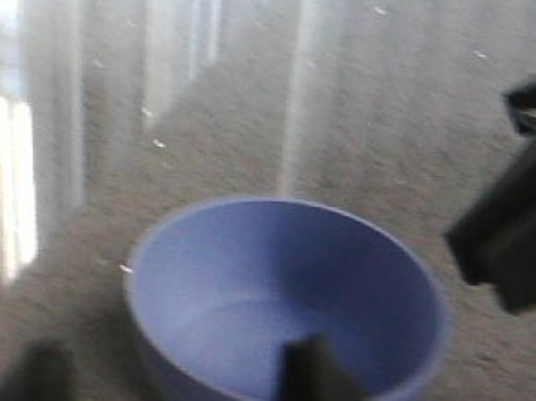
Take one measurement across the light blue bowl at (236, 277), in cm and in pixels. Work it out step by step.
Physical size: about 14.7 cm
Edge pixels: (141, 356), (430, 275)
Size in pixels = sqrt((430 - 141)^2 + (356 - 275)^2) = 300 px
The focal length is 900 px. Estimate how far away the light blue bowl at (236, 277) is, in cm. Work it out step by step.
Depth = focal length * physical size / size in pixels = 900 * 14.7 / 300 = 44.1 cm
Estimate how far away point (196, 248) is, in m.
0.464
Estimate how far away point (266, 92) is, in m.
0.733
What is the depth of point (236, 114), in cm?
69.8
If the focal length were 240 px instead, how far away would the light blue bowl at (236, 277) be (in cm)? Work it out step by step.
Depth = focal length * physical size / size in pixels = 240 * 14.7 / 300 = 11.8 cm
